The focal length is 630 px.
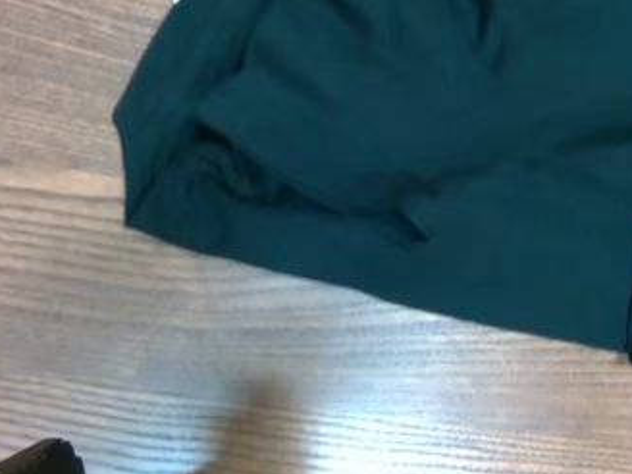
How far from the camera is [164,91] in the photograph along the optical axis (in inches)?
14.17

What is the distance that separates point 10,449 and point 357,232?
236mm

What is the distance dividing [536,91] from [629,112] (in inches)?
2.35

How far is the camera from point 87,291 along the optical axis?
1.214ft

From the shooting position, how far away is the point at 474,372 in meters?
0.385

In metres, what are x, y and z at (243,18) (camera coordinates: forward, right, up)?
(0.359, -0.039, 0.122)

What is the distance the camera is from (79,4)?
35.9cm

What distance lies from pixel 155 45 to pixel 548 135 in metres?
0.229

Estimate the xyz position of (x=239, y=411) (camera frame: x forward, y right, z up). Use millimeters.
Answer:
(379, -44, -105)

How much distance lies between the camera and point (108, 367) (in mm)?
374

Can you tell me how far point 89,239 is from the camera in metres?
0.368

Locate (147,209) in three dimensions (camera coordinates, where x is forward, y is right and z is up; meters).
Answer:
(0.365, -0.094, 0.015)

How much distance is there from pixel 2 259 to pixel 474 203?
26.9cm

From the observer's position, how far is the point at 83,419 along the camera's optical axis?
0.375 meters

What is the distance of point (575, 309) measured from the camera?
0.365 m

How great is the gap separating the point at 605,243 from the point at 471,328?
0.097m

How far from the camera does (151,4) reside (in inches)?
14.21

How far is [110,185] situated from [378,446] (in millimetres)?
222
